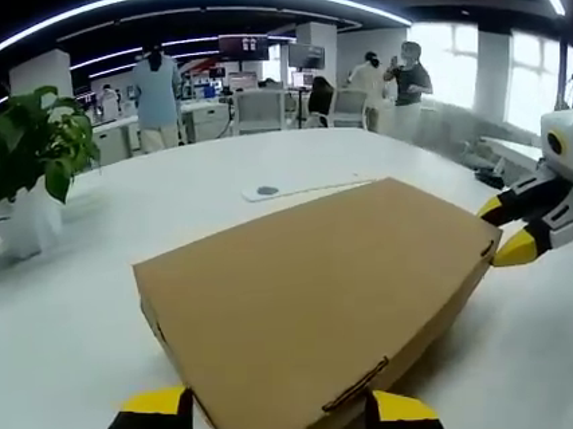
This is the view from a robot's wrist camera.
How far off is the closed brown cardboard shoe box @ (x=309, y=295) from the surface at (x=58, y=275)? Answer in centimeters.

~38.7 centimeters

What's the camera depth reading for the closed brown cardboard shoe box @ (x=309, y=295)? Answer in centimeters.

~14.3 centimeters

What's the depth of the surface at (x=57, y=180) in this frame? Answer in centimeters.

~31.9 centimeters

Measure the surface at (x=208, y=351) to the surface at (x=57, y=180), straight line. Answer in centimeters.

~39.0 centimeters

